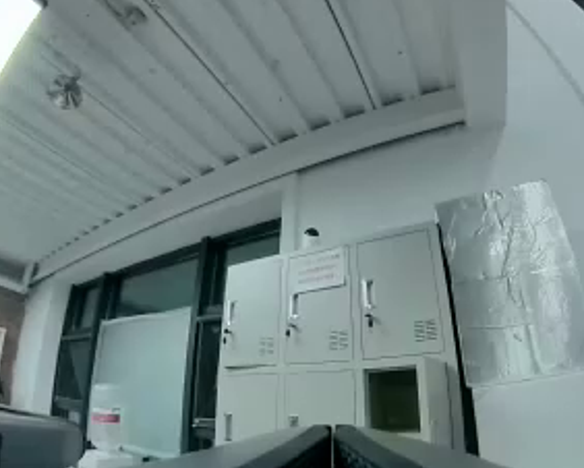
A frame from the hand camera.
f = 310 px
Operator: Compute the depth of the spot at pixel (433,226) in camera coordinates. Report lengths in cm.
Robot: 99.7
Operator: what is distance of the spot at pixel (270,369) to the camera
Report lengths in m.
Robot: 1.069
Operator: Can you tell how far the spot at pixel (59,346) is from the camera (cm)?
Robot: 348.5
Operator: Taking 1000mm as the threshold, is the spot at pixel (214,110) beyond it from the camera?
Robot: yep
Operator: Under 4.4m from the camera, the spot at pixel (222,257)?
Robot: yep
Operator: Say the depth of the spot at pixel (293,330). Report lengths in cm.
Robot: 109.5
